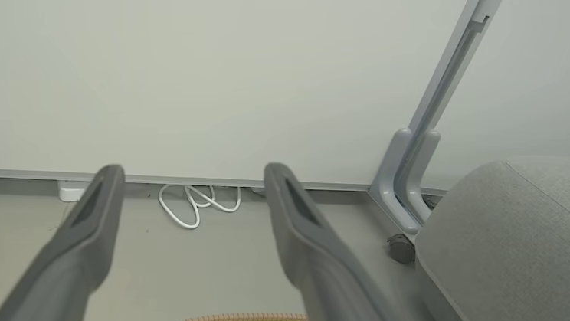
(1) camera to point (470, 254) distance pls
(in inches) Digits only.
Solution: 25.0
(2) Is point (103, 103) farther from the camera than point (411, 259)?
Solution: No
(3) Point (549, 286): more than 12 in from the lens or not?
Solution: Yes
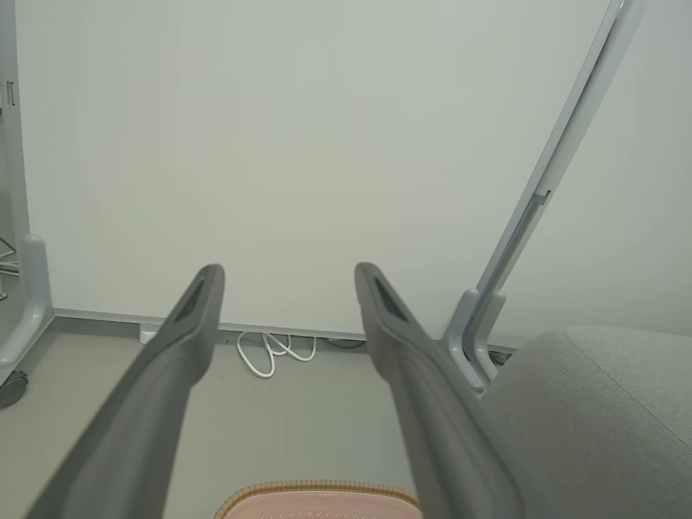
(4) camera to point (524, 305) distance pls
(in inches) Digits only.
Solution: 38.4
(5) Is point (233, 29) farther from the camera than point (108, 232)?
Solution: No
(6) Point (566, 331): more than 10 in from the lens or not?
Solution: Yes
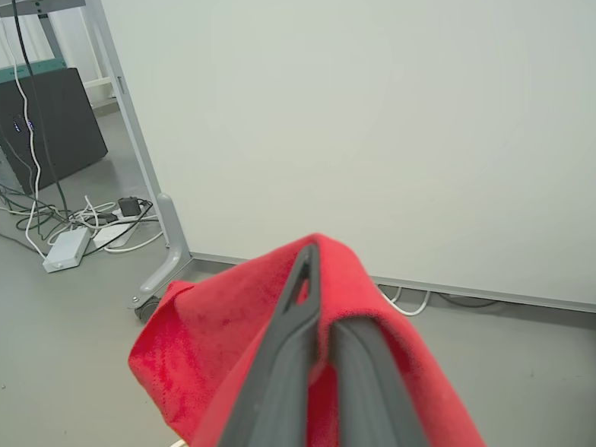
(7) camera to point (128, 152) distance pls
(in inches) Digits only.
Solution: 86.3
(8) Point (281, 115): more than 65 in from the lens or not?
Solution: No
